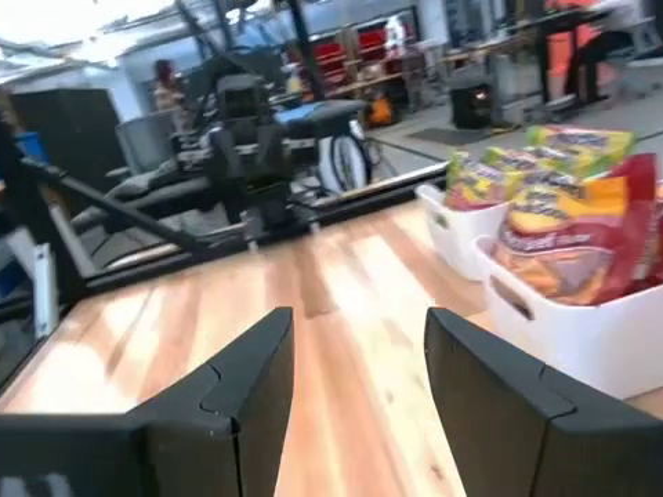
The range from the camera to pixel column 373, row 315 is 44 centimeters.
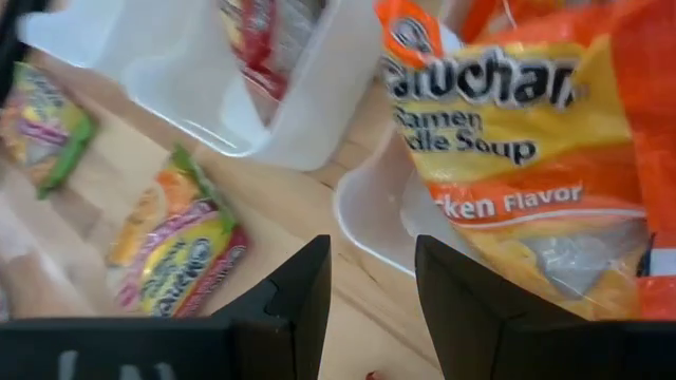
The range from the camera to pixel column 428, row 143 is 13 centimeters.
